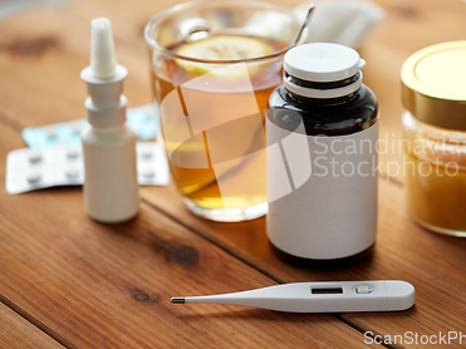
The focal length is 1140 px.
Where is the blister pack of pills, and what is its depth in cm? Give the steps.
Location: (72, 167)
Endpoints: (6, 170), (167, 162)
Span in the image = sqrt((167 - 6)^2 + (170 - 162)^2) = 161 px
Physical span: about 10.1 cm
Distance from the camera = focal length * physical span / span in the image = 1140 * 10.1 / 161 = 71.5 cm
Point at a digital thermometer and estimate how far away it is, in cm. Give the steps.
Location: (319, 296)
Endpoints: (171, 299), (412, 294)
Span in the image = sqrt((412 - 171)^2 + (299 - 294)^2) = 241 px
Physical span: about 12.5 cm
Distance from the camera = focal length * physical span / span in the image = 1140 * 12.5 / 241 = 59.1 cm
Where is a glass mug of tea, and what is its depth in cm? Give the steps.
Location: (217, 99)
Endpoints: (217, 220), (220, 1)
Span in the image = sqrt((220 - 217)^2 + (220 - 1)^2) = 219 px
Physical span: about 12.4 cm
Distance from the camera = focal length * physical span / span in the image = 1140 * 12.4 / 219 = 64.5 cm
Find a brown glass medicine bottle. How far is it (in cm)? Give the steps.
Location: (322, 158)
Endpoints: (322, 43), (322, 266)
Span in the image = 266 - 43 = 223 px
Physical span: about 11.7 cm
Distance from the camera = focal length * physical span / span in the image = 1140 * 11.7 / 223 = 59.8 cm
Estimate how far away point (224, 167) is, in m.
0.648
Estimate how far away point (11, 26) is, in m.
0.895
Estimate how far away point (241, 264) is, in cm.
63.3
